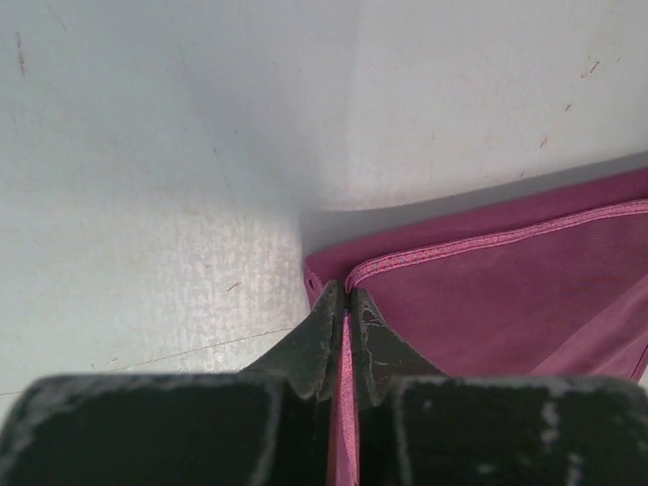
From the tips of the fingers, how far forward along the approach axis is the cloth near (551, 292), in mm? It's 42 mm.
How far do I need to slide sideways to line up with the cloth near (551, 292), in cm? Approximately 10.4 cm right.
